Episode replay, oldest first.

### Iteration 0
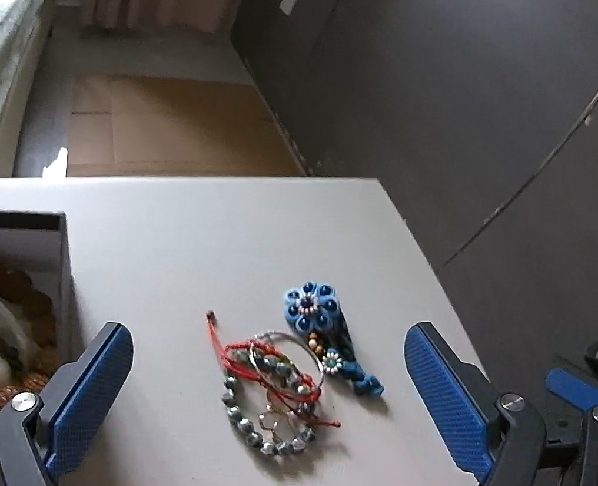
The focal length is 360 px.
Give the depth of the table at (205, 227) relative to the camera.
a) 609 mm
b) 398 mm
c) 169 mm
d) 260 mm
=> d) 260 mm
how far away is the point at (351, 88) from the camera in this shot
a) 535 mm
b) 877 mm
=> b) 877 mm
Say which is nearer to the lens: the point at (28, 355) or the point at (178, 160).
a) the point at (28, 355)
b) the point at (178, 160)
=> a) the point at (28, 355)

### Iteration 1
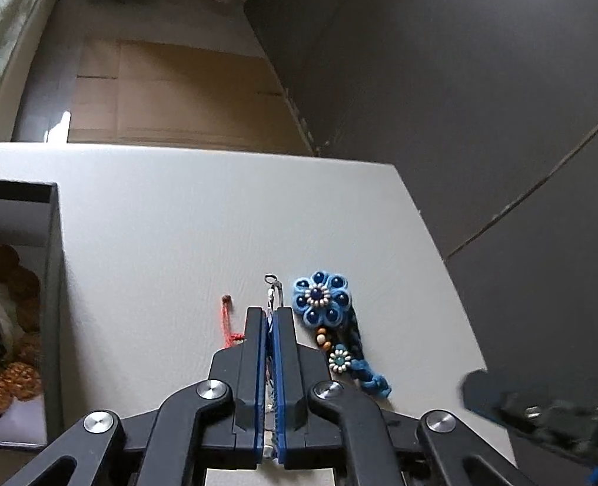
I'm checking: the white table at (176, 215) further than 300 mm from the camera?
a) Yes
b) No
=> b) No
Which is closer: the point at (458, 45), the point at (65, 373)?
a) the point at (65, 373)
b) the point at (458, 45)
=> a) the point at (65, 373)
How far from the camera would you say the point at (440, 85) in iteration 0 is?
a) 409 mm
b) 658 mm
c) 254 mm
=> b) 658 mm

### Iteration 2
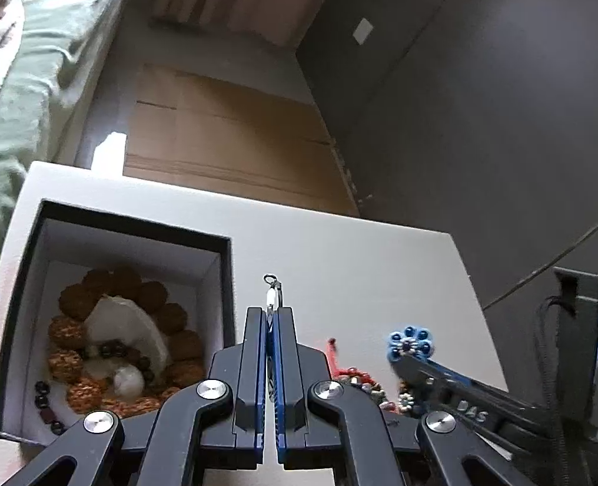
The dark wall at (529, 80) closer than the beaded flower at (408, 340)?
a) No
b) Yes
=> a) No
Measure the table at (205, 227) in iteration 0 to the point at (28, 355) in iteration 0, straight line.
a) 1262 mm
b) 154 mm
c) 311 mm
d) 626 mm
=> b) 154 mm
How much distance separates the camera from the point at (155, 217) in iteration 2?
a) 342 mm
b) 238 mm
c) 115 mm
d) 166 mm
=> b) 238 mm
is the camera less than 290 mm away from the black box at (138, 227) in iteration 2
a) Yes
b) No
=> a) Yes
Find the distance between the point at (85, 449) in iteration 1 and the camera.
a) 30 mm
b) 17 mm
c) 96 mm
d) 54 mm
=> d) 54 mm
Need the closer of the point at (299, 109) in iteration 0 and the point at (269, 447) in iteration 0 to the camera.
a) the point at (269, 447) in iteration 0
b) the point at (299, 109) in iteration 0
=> a) the point at (269, 447) in iteration 0
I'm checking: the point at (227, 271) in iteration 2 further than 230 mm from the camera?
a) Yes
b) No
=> b) No
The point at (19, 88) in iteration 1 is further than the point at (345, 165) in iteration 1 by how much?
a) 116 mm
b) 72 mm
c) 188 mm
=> c) 188 mm
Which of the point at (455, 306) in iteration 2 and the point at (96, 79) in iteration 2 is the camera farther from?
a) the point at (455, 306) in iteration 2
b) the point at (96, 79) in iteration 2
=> b) the point at (96, 79) in iteration 2
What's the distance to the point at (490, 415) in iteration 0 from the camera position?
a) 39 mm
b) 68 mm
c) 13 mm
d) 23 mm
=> b) 68 mm
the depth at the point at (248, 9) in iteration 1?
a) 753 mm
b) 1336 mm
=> b) 1336 mm
